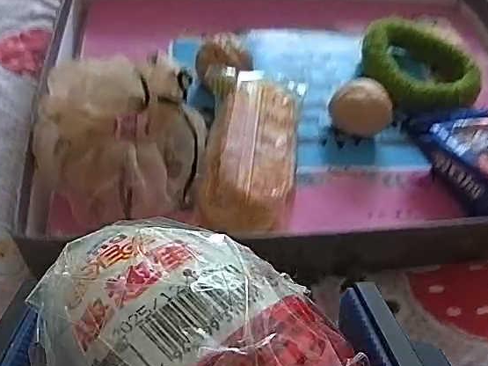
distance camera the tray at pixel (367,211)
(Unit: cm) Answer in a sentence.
The tray at pixel (367,211) is at a depth of 26.6cm.
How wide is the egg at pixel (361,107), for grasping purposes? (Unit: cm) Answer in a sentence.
The egg at pixel (361,107) is approximately 3.4cm in width.
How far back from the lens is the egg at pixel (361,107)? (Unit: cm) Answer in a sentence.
In this image, the depth of the egg at pixel (361,107) is roughly 28.4cm.
